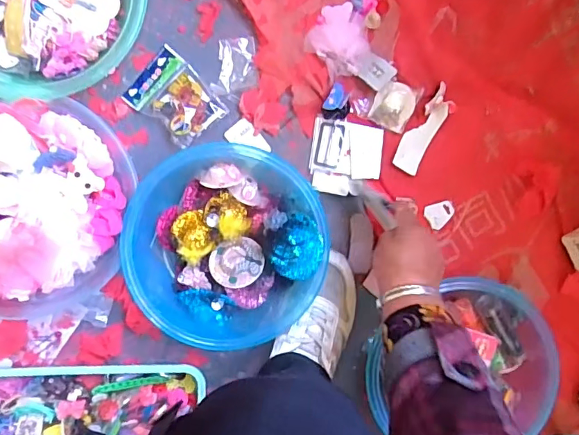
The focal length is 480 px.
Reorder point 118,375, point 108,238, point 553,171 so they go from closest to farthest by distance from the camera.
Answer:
point 108,238 → point 118,375 → point 553,171

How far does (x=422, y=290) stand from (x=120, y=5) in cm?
45.9

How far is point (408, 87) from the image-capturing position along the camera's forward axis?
609mm

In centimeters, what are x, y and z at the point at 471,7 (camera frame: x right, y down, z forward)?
(23.2, -26.8, 62.2)

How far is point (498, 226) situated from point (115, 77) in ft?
1.715

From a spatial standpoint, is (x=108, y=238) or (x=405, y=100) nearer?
(x=108, y=238)

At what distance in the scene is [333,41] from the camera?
57.6 cm

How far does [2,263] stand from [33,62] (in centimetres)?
22.2

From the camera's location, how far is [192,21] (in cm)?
58.3

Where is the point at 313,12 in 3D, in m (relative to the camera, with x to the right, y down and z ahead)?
(0.029, -0.251, 0.598)

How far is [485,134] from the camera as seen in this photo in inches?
25.13

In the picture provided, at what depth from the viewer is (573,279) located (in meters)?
0.659

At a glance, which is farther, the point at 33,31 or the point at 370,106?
the point at 370,106

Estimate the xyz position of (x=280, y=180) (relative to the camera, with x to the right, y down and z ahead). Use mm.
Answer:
(-11, -45, 580)

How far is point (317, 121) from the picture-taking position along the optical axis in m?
0.608

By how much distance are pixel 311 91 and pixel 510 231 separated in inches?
12.63

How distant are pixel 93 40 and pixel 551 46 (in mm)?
568

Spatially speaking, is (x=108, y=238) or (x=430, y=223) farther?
(x=430, y=223)

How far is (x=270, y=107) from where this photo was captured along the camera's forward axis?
599 millimetres

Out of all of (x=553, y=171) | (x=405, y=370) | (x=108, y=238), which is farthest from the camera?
(x=553, y=171)

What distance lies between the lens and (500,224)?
643 millimetres

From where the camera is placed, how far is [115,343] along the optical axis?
0.592 meters

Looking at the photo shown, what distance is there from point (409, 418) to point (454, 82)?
16.77 inches
